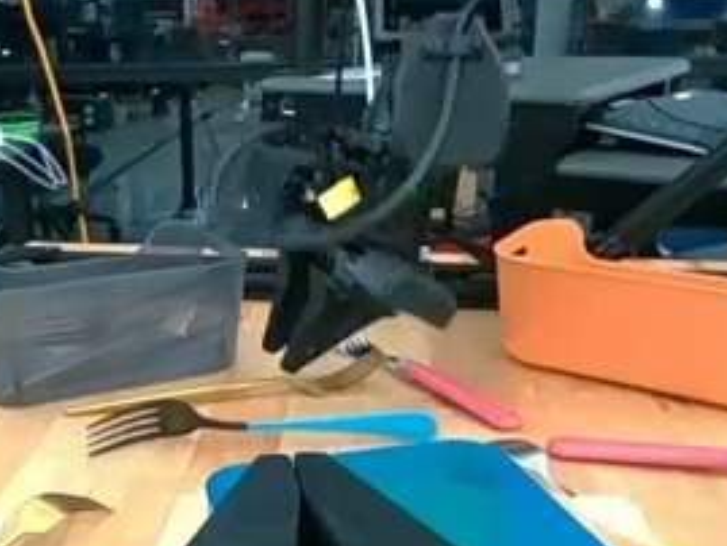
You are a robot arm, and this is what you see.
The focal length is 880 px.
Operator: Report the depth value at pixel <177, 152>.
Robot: 351.6 cm
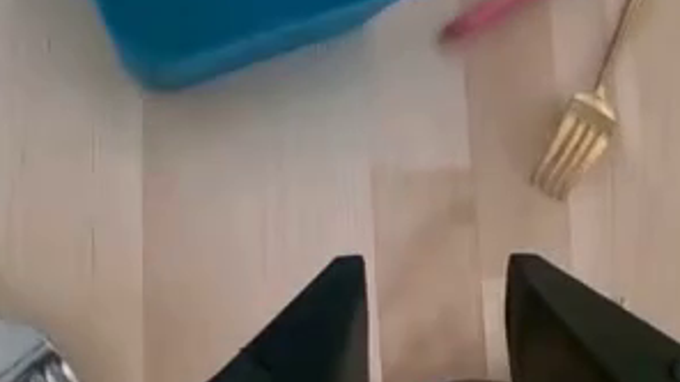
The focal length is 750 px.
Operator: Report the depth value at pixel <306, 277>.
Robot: 30.2 cm
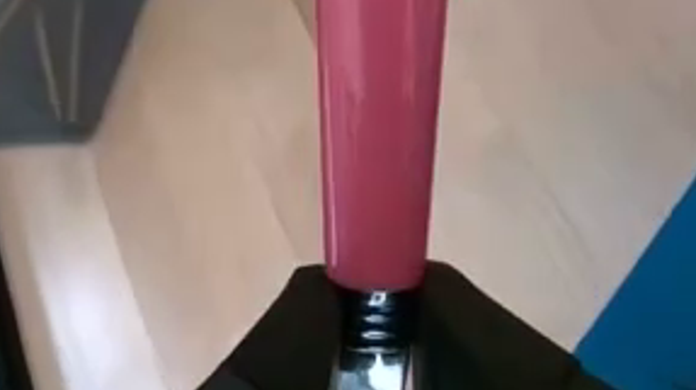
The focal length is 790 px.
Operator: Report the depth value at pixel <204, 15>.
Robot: 32.5 cm
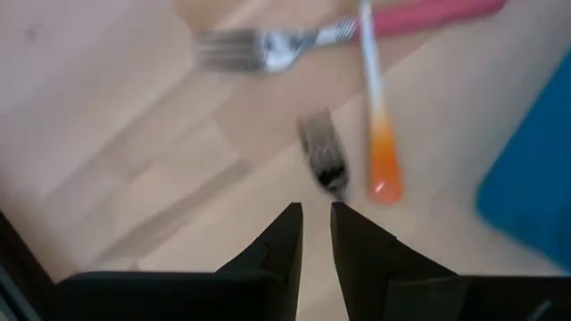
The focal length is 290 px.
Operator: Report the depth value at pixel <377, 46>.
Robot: 18.6 cm
